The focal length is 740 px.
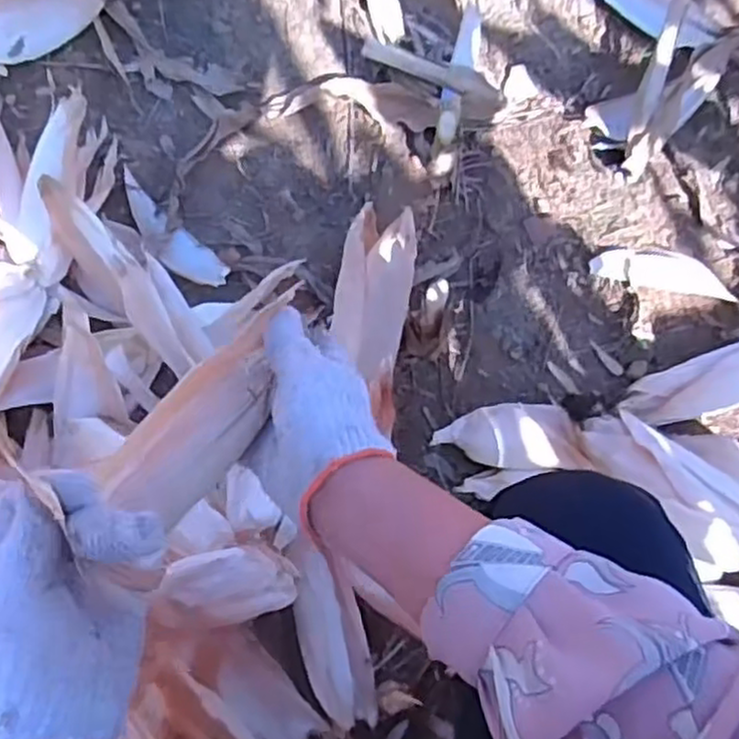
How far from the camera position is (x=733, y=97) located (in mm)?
877

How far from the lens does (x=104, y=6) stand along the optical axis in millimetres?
855

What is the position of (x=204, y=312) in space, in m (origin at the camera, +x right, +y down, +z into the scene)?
(-0.163, -0.056, 0.721)

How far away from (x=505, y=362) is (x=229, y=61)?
19.01 inches

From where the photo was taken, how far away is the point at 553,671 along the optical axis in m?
0.314

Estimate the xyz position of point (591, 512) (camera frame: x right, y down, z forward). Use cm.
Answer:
(12.9, 8.3, 43.1)

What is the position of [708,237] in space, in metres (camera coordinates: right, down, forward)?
(0.380, -0.149, 0.849)

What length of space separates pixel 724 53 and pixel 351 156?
0.444m

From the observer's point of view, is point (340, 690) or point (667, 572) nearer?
point (667, 572)

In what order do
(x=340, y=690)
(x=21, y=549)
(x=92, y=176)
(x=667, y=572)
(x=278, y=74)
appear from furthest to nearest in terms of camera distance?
(x=278, y=74)
(x=92, y=176)
(x=340, y=690)
(x=667, y=572)
(x=21, y=549)

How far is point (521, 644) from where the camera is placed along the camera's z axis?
33.2cm

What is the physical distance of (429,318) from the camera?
697 mm

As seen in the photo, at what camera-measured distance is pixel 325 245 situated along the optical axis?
831 millimetres

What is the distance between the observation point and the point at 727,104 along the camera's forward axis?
34.46 inches

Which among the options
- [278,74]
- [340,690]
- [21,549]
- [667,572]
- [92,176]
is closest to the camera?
[21,549]

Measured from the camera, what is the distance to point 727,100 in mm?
877

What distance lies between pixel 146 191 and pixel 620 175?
21.08 inches

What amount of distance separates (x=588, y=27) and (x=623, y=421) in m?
0.523

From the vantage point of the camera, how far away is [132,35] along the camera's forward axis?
86.5cm

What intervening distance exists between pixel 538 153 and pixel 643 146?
0.111 m

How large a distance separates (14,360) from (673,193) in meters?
0.733
